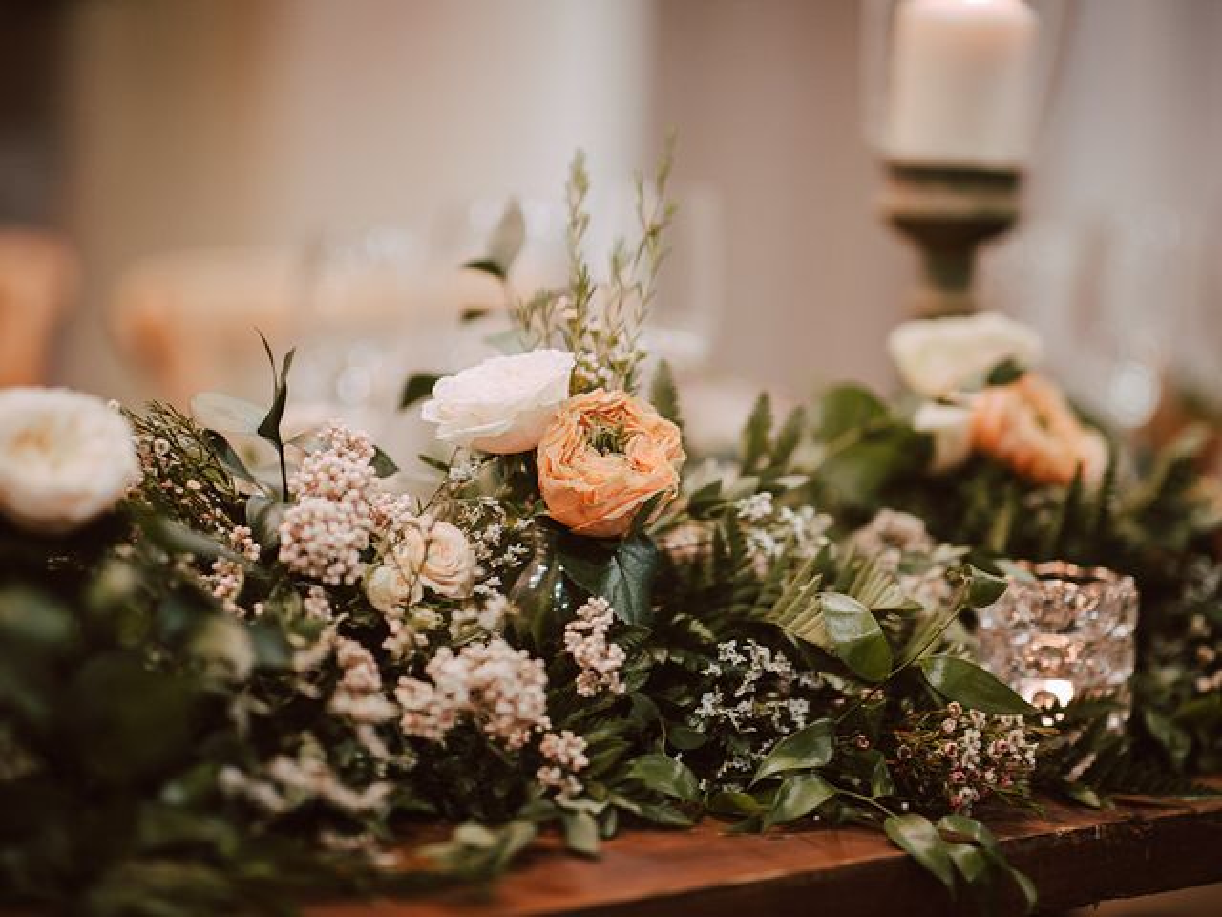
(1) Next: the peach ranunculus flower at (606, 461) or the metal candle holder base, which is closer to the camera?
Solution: The peach ranunculus flower.
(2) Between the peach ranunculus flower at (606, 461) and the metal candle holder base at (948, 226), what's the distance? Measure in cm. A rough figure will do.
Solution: About 43 centimetres.
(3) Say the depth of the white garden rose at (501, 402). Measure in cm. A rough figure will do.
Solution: About 89 centimetres.
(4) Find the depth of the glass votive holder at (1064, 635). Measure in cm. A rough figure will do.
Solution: About 96 centimetres.
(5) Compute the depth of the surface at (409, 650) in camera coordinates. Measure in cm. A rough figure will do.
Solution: About 87 centimetres.
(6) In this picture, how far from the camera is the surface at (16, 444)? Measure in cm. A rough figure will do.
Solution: About 79 centimetres.
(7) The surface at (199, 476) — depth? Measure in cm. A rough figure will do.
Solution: About 91 centimetres.
